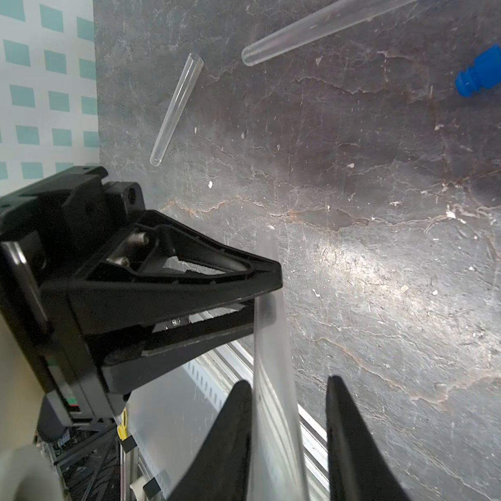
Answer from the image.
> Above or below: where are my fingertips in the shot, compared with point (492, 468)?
above
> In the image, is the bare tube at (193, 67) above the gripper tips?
yes
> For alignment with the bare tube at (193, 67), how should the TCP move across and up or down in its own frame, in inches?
3.9 inches to the left; 4.3 inches up
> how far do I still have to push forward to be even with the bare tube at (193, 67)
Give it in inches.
approximately 10.8 inches
